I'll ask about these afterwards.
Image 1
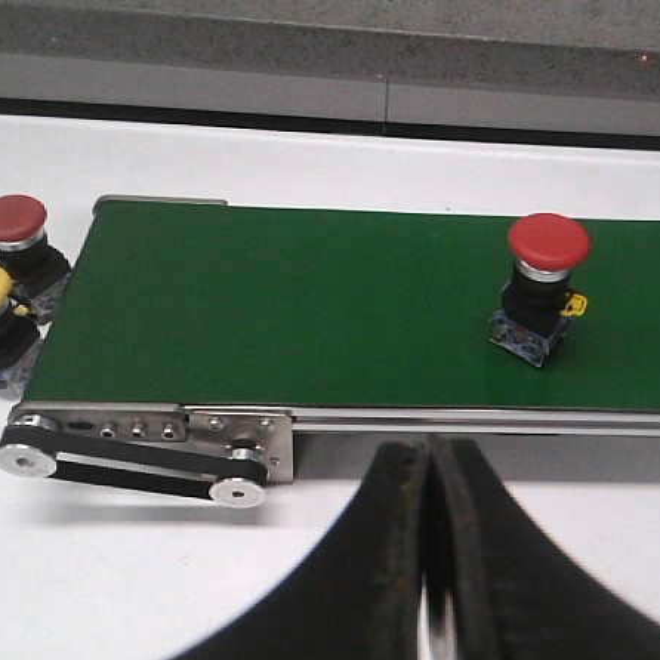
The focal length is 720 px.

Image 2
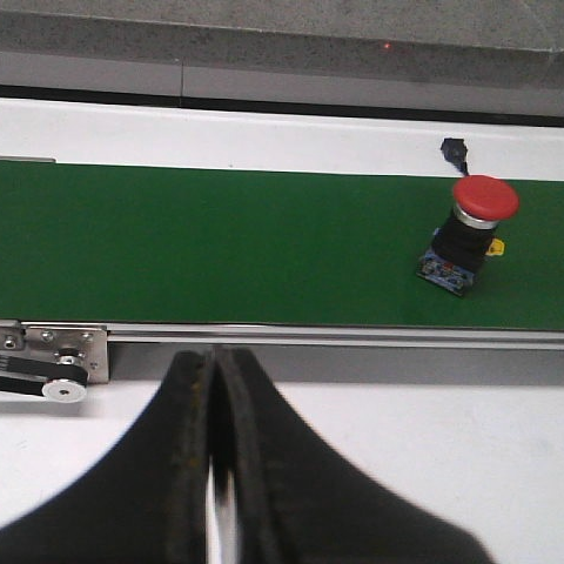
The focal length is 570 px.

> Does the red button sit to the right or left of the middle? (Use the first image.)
Right.
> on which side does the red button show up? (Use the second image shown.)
Right.
